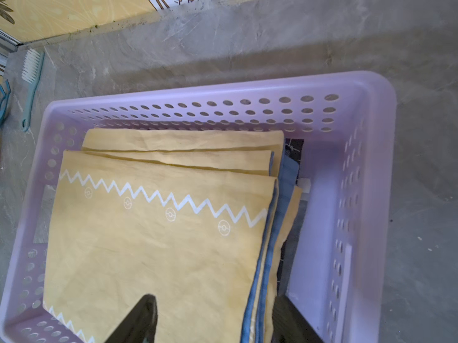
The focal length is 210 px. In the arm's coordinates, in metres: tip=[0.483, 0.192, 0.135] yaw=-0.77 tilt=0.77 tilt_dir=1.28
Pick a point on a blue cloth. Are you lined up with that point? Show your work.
Blue cloth: at (268, 258)
Where the gripper would land if it went straight down: (242, 281)
Error right in the picture ~ 0.019 m
Error up in the picture ~ 0.015 m
Picture right, in the arm's axes = (cos(yaw), sin(yaw)) = (cos(-0.77), sin(-0.77)) = (0.718, -0.696)
Picture up, in the arm's axes = (-sin(yaw), cos(yaw)) = (0.696, 0.718)
Move = error right * picture right + error up * picture up = 0.019 * (0.718, -0.696) + 0.015 * (0.696, 0.718) = (0.024, -0.002) m
Target = tip + move = (0.483, 0.192) + (0.024, -0.002) = (0.507, 0.190) m
Distance to move = sqrt(0.024**2 + (-0.002)**2) = 0.024 m
Lined up (within 0.02 m)? 0.024 >= 0.02, so no
